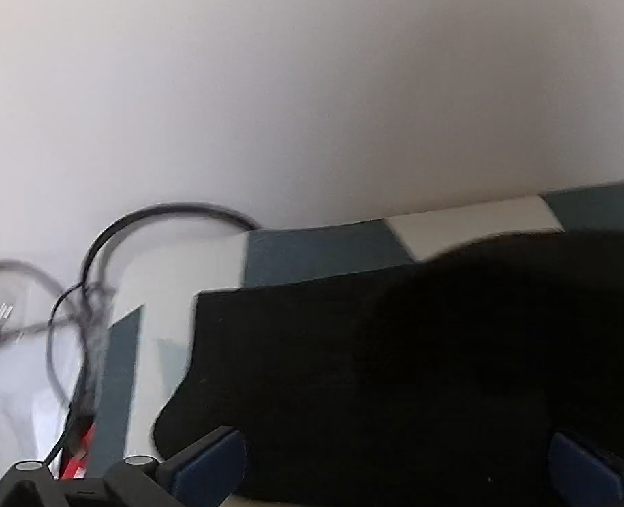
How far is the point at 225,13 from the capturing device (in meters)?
0.255

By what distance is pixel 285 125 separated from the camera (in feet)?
0.951

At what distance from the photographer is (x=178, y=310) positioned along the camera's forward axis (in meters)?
0.284

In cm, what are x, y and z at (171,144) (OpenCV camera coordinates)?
(-8.8, -6.7, 30.1)

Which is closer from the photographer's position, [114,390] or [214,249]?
[114,390]

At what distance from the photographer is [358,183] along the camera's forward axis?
0.305m

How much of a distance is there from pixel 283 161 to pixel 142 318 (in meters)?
0.124

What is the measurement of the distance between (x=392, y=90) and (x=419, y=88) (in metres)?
0.015

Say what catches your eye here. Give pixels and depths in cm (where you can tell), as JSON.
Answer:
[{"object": "patterned tablecloth", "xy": [325, 242], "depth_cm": 29.4}, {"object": "black garment", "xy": [531, 378]}]

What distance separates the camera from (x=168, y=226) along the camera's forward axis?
1.060 ft

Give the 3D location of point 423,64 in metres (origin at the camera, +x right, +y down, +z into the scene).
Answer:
(0.057, -0.105, 0.261)

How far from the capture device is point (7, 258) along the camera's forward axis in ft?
1.155

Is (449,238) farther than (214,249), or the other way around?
(214,249)

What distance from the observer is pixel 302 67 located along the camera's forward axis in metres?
0.270

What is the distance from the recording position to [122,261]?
1.078 feet

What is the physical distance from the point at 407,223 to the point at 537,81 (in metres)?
0.113

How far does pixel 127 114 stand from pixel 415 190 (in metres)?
0.184
